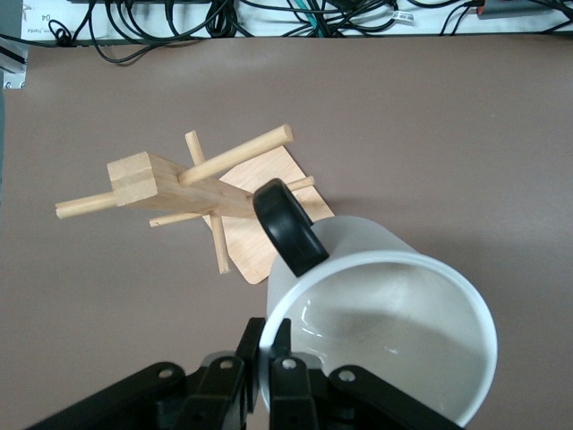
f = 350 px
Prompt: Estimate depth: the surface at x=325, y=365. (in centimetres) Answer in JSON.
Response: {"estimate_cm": 19.4}

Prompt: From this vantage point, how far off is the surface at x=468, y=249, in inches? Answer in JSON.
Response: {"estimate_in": 18.7}

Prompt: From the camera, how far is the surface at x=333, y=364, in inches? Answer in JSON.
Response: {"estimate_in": 7.7}

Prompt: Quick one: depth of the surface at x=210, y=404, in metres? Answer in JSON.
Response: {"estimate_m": 0.090}

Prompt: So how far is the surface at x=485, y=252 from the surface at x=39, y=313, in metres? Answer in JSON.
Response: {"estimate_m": 0.693}

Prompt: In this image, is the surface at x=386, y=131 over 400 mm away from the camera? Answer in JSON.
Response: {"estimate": true}

